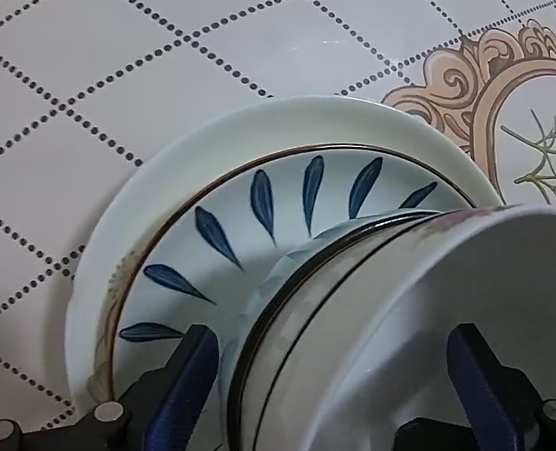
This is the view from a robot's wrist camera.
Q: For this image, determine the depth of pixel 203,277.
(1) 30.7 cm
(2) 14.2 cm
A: (2) 14.2 cm
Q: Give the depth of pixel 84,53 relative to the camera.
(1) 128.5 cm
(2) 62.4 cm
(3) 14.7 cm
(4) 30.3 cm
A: (3) 14.7 cm
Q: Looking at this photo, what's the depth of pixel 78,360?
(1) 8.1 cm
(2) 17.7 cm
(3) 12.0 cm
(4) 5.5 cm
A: (3) 12.0 cm
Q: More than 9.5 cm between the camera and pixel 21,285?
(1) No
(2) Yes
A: (2) Yes
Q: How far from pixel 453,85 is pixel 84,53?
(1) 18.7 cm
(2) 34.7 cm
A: (1) 18.7 cm
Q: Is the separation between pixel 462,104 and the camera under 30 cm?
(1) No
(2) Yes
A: (2) Yes
